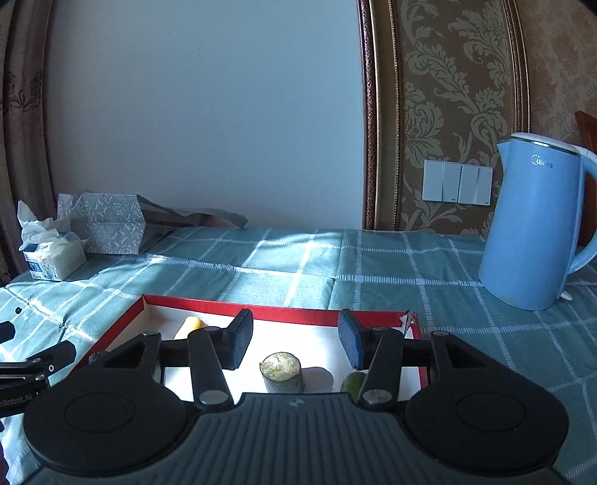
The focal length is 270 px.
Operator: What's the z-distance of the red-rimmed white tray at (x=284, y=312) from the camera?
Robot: About 28.6 centimeters
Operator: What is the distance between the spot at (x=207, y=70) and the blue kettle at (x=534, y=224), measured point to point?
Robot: About 77.4 centimeters
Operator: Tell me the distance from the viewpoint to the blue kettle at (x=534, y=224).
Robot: About 26.4 centimeters
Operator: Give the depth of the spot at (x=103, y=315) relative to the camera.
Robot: About 32.3 centimeters
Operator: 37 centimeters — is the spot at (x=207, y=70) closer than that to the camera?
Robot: No
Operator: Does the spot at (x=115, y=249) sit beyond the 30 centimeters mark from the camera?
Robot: Yes
